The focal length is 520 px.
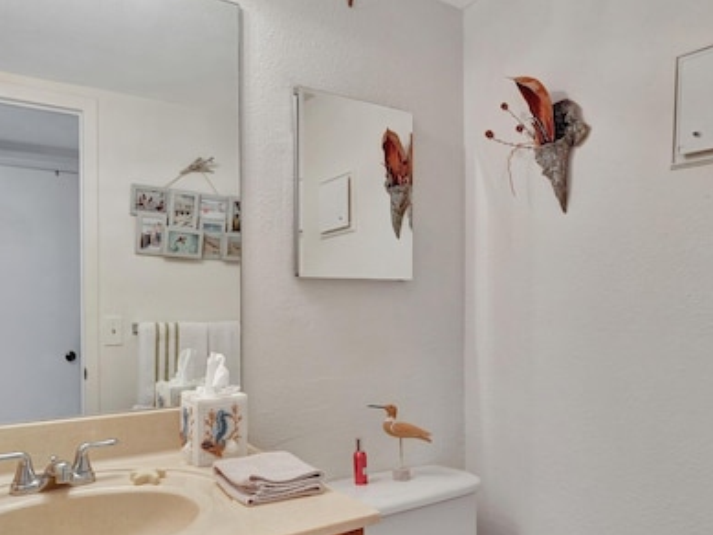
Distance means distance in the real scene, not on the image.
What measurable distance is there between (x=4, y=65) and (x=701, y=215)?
1539 mm

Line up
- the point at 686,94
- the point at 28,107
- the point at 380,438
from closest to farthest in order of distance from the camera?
the point at 28,107 < the point at 686,94 < the point at 380,438

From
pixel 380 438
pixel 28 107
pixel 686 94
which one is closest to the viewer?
pixel 28 107

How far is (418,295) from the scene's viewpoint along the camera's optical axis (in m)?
1.67

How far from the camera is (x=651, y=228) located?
1339 millimetres

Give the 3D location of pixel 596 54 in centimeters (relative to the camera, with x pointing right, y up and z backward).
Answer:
(61, 54, -147)

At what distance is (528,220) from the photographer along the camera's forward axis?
1.60m

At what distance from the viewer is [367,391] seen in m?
1.53

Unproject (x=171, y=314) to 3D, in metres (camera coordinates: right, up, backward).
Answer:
(-0.45, -0.12, -1.22)

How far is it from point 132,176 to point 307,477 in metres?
0.78

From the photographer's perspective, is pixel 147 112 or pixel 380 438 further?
pixel 380 438

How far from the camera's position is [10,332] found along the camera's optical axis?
3.33 ft

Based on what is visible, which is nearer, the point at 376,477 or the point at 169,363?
the point at 169,363

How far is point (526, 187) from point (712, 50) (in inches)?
19.6

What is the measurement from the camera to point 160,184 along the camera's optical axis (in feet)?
4.01

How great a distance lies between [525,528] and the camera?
1536 millimetres

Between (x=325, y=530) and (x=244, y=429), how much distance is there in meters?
0.39

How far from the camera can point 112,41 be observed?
1199 mm

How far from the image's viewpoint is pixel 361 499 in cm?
130

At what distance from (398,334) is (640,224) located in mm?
687

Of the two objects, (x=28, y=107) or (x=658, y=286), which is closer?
(x=28, y=107)

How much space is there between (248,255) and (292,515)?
694 millimetres

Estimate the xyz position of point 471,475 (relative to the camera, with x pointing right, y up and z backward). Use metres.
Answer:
(0.34, -0.63, -1.54)
